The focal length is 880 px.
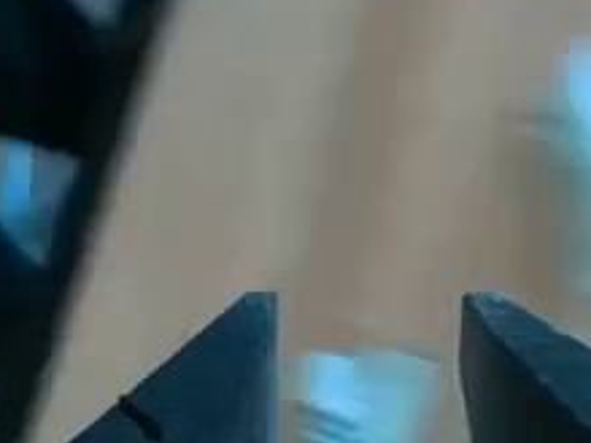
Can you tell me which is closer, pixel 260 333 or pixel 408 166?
pixel 260 333

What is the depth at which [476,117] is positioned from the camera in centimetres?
19.5

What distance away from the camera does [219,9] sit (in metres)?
0.257

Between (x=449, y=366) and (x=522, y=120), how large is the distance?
2.15 inches

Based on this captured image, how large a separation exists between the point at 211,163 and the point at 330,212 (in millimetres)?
44

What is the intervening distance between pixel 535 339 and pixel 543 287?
84 millimetres

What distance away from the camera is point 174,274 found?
0.231 m

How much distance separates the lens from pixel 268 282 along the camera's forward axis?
0.212 metres

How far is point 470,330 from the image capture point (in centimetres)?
10.4

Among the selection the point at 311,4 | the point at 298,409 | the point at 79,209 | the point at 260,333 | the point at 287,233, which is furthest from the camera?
the point at 79,209

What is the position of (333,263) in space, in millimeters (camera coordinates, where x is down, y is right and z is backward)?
(10, 9, -203)

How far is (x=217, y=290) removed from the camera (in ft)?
0.723

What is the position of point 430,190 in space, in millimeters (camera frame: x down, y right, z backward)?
(-7, 30, -195)

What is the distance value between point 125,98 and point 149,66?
1.2 centimetres

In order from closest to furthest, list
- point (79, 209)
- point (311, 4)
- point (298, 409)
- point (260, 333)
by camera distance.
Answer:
point (260, 333)
point (298, 409)
point (311, 4)
point (79, 209)

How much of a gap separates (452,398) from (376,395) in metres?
0.015

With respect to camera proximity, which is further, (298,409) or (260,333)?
(298,409)

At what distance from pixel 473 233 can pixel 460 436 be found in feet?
0.136

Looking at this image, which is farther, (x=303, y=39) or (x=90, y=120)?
(x=90, y=120)

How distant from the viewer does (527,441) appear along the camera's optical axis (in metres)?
0.086

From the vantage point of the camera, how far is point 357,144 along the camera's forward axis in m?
0.211

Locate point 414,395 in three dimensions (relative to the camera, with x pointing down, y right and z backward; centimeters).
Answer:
(3.4, 2.4, -17.6)

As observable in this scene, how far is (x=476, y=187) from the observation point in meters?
0.189
